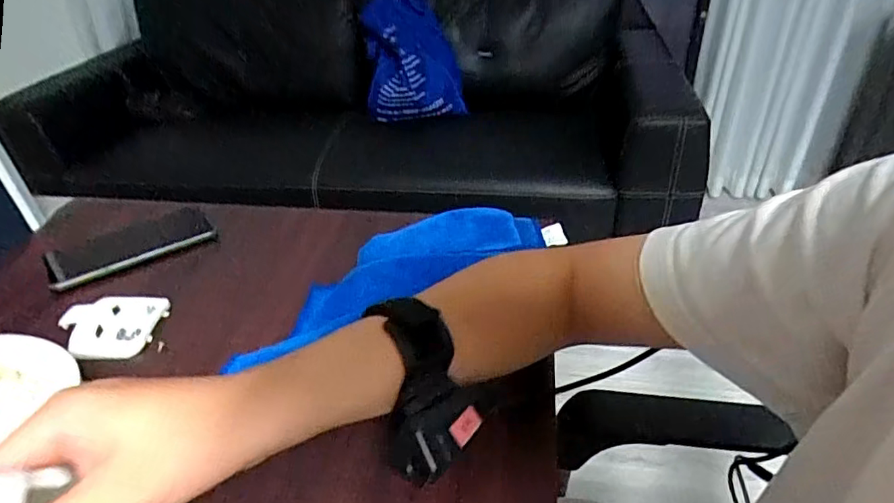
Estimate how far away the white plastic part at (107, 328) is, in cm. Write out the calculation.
Opposite edges: (62, 315), (169, 315)
True span ~ 9.6 cm
Apparent span = 169 - 62 = 107 px
Focal length ~ 540 px
Distance = focal length * true span / apparent span = 540 * 9.6 / 107 = 48.4 cm
